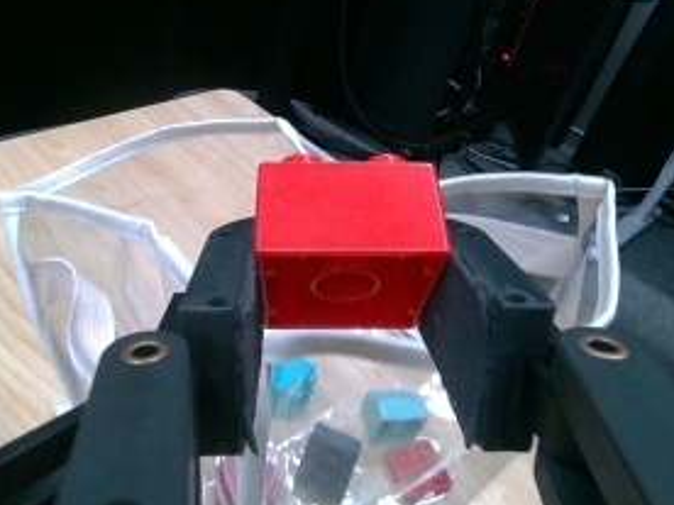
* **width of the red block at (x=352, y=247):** 33 millimetres
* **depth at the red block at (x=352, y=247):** 91 millimetres
